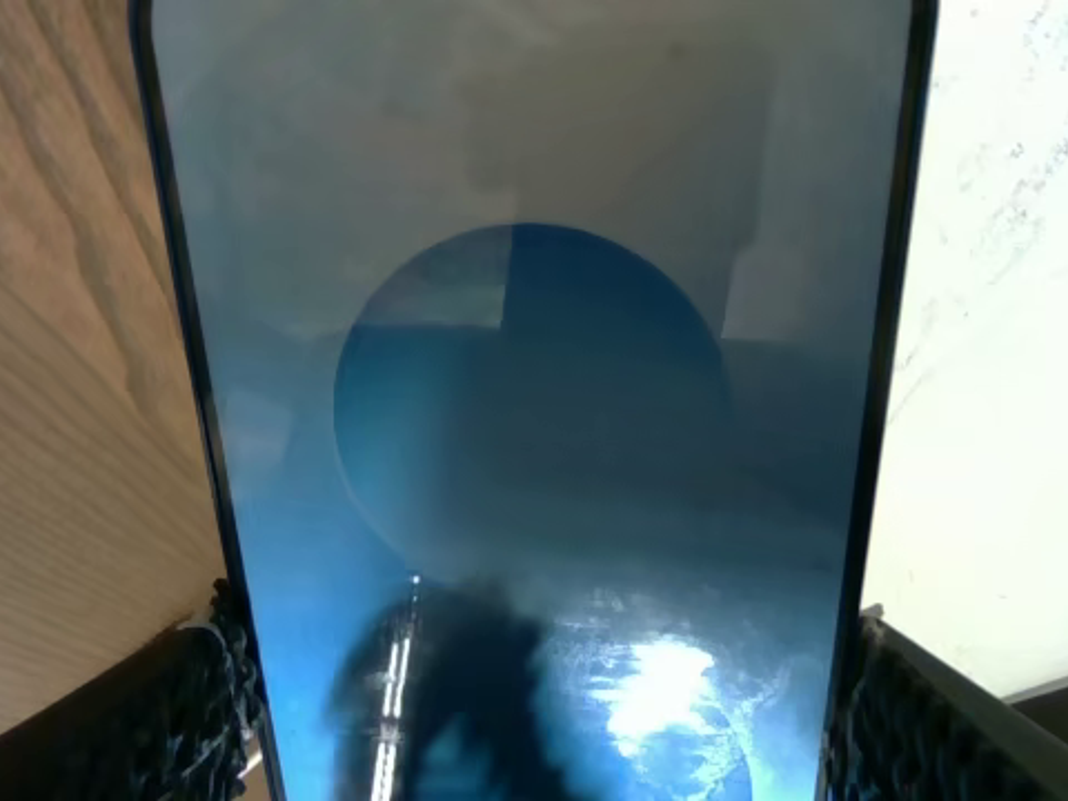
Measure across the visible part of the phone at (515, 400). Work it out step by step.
Real size ≈ 7.6 cm
Opposite edges: (199, 400), (884, 400)
Apparent size = 884 - 199 = 685 px
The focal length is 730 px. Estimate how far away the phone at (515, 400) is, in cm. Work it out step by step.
Distance = focal length × real size / apparent size = 730 × 7.6 / 685 = 8.1 cm
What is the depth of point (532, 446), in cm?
8.2
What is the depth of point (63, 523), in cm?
25.2
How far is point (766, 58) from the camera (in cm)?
6.9
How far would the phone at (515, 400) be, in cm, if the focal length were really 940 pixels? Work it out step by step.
Distance = focal length × real size / apparent size = 940 × 7.6 / 685 = 10.4 cm
